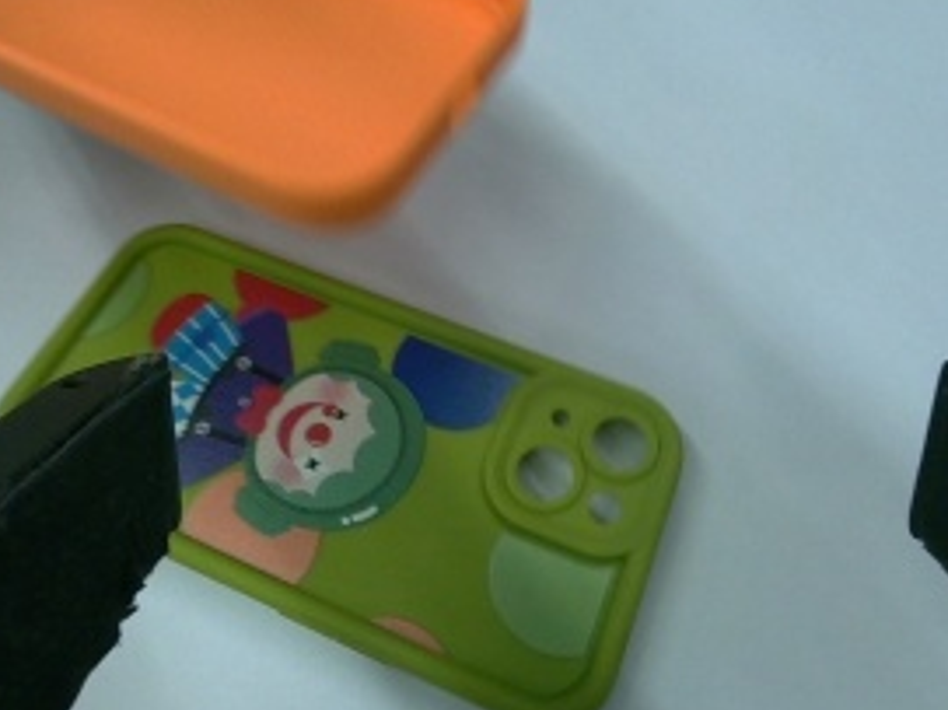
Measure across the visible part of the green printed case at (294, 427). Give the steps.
Physical size ≈ 15.0 cm
Opposite edges: (64, 321), (642, 587)
Size in pixels = √((642 - 64)² + (587 - 321)²) = 636 px
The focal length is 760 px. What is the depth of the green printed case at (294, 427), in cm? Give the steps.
Distance from the camera = focal length · physical size / size in pixels = 760 · 15.0 / 636 = 17.9 cm
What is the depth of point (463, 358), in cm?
18.3
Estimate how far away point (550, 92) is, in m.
0.239
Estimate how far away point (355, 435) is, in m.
0.174
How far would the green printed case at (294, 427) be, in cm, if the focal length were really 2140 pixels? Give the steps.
Distance from the camera = focal length · physical size / size in pixels = 2140 · 15.0 / 636 = 50.5 cm
